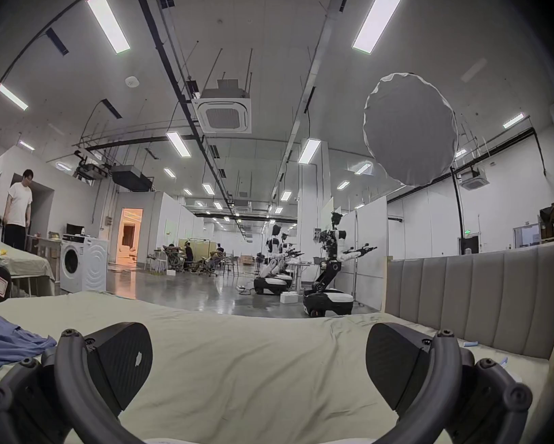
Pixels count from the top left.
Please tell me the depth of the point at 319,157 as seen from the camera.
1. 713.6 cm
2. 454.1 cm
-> 1
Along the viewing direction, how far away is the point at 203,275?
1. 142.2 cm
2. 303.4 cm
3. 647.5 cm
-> 3
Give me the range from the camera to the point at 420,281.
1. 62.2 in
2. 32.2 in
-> 2
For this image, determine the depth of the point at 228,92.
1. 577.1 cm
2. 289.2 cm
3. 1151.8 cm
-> 2
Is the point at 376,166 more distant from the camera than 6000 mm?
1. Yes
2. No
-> 1
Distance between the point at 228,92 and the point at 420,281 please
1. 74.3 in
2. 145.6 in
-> 2
